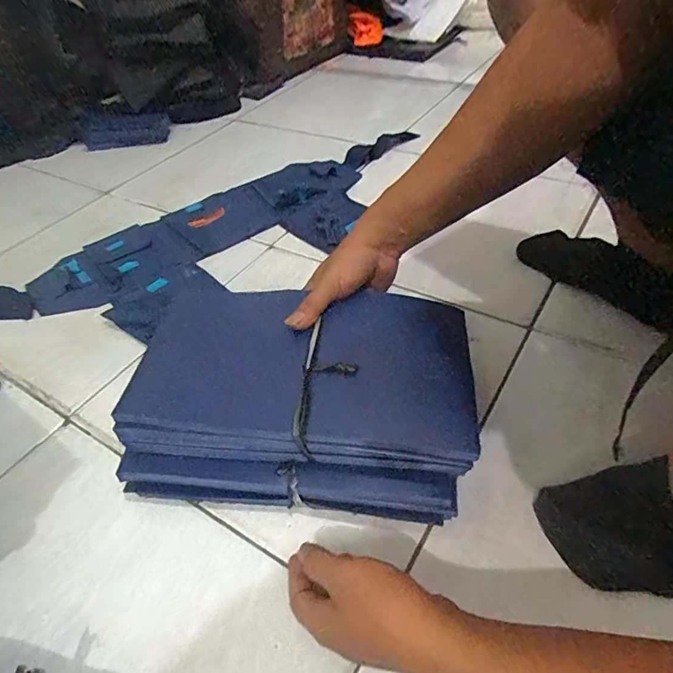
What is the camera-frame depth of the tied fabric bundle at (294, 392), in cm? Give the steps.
Edges: (113, 410), (480, 444)
Physical span parallel to the image plane ≈ 35.2 cm
Apparent span = √((480 − 113)² + (444 − 410)²) = 369 px
Focal length ≈ 450 px
Distance from the camera = focal length × physical span ÷ apparent span = 450 × 35.2 ÷ 369 = 42.9 cm
